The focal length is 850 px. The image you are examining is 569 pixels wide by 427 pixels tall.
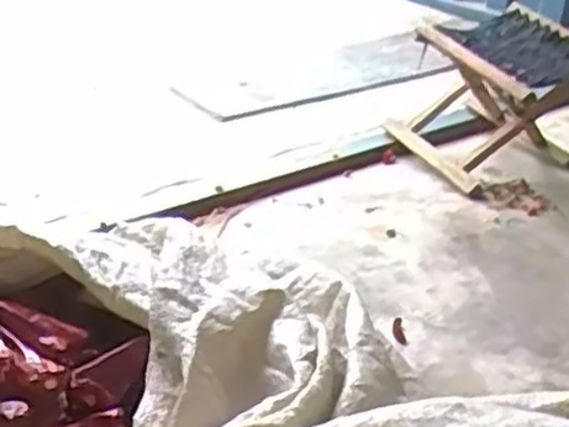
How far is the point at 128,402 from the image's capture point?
63.8 centimetres

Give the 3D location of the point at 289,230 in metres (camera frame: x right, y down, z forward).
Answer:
(0.008, 0.031, 1.574)

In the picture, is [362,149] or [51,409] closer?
[51,409]

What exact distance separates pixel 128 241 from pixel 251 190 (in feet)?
2.563

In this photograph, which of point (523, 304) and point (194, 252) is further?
point (523, 304)

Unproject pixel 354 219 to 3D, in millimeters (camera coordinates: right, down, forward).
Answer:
(128, 12, 1598)

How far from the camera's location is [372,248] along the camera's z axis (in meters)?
1.448

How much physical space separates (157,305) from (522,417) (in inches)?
11.97

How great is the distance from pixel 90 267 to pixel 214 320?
0.118 meters

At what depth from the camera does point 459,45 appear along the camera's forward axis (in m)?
1.613

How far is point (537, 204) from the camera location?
163.0 centimetres

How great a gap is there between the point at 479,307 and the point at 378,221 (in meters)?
0.312

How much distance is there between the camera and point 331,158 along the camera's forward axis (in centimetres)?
175.8

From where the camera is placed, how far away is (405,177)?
1.732 meters

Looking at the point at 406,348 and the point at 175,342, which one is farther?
the point at 406,348

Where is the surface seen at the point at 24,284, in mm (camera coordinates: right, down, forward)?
(-220, 60, 702)

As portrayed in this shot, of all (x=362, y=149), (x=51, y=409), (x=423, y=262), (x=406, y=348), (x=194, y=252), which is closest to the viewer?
(x=51, y=409)

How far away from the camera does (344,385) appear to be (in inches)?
26.46

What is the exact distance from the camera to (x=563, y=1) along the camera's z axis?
90.38 inches

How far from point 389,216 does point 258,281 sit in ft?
2.825

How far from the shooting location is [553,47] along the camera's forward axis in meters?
1.636

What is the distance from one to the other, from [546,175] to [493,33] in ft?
0.960

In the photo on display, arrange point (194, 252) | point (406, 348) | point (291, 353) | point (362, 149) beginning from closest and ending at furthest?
point (291, 353), point (194, 252), point (406, 348), point (362, 149)
